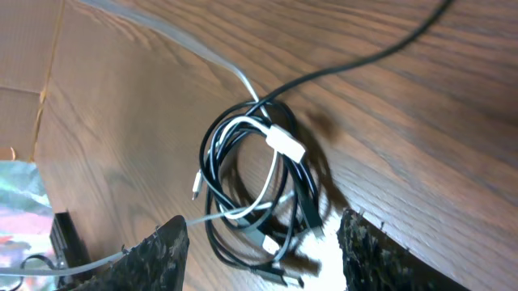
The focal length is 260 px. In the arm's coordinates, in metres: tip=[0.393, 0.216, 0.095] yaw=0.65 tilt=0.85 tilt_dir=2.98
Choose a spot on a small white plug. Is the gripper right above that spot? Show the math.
Small white plug: at (281, 141)
Where the gripper would land: (352, 214)
Gap right in the image ≈ -0.033 m
Gap up in the image ≈ 0.048 m
Image right, in the arm's axes = (cos(yaw), sin(yaw)) = (cos(0.65), sin(0.65)) = (0.796, 0.605)
Image up, in the arm's axes = (-sin(yaw), cos(yaw)) = (-0.605, 0.796)
Move = gap right * image right + gap up * image up = -0.033 * (0.796, 0.605) + 0.048 * (-0.605, 0.796) = (-0.055, 0.018) m
Goal = tip + move = (0.393, 0.216) + (-0.055, 0.018) = (0.338, 0.234) m
Distance to move = sqrt((-0.055)^2 + 0.018^2) = 0.058 m
Lined up (within 0.02 m)? 0.058 >= 0.02, so no
